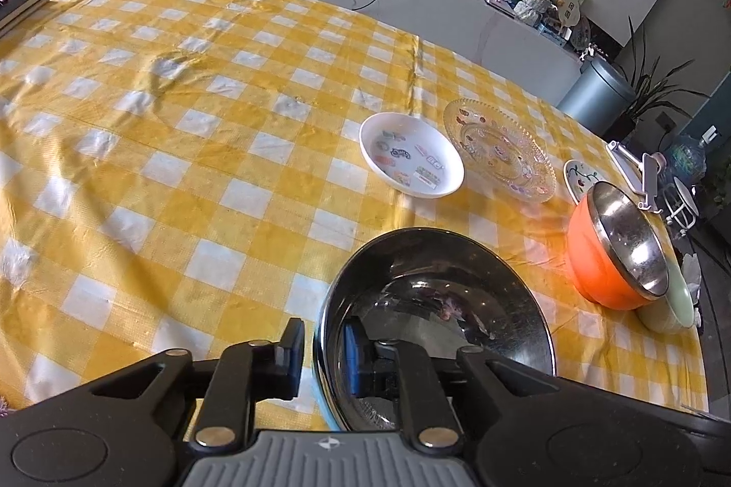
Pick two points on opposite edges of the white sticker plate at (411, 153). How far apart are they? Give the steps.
True span ≈ 9.5 cm
Edges: (365, 119), (456, 191)
Span in pixels = √((456 − 365)² + (191 − 119)²) = 116 px
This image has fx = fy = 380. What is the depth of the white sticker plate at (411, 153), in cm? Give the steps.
Distance from the camera = focal length × true span ÷ span in pixels = 380 × 9.5 ÷ 116 = 31.1 cm
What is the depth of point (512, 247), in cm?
29.5
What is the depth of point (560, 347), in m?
0.25
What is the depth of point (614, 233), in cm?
29.0
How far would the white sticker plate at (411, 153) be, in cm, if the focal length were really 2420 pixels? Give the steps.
Distance from the camera = focal length × true span ÷ span in pixels = 2420 × 9.5 ÷ 116 = 198.2 cm
